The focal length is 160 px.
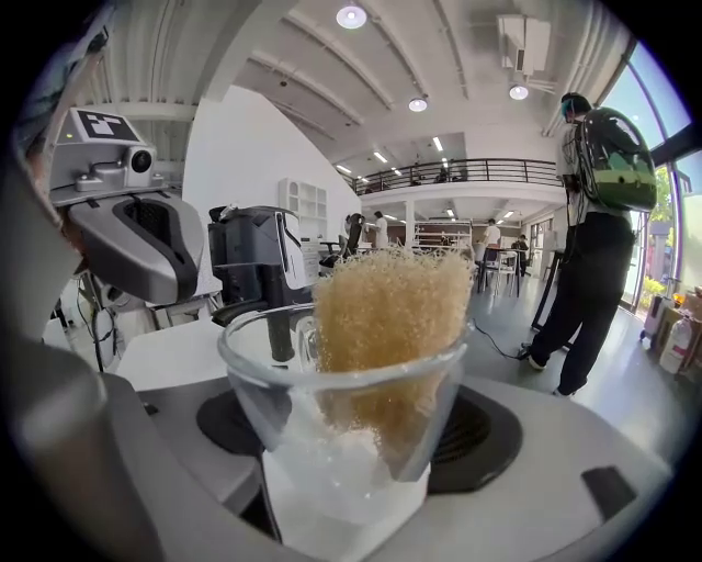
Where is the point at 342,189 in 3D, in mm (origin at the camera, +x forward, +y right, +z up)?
(3878, -239, 2416)

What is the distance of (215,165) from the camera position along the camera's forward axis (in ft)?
5.310

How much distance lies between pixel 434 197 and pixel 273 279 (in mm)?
6140

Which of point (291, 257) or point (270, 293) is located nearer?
point (270, 293)

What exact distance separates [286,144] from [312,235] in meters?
1.886

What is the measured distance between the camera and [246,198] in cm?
214.3

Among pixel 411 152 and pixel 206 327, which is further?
pixel 411 152

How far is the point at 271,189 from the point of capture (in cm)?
247.4

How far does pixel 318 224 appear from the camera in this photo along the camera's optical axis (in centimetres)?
331.2

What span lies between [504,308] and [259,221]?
281.5 cm

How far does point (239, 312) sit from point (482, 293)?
2977mm

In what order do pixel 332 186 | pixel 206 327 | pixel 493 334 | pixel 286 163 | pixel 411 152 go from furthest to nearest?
pixel 411 152
pixel 332 186
pixel 286 163
pixel 493 334
pixel 206 327

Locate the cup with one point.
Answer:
(344, 439)

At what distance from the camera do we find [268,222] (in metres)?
1.333

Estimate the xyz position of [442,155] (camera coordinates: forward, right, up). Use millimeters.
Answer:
(5490, 3837, 5489)

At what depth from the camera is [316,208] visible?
3172mm

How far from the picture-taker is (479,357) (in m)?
0.909

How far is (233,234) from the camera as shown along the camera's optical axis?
4.275ft

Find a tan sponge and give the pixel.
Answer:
(394, 319)
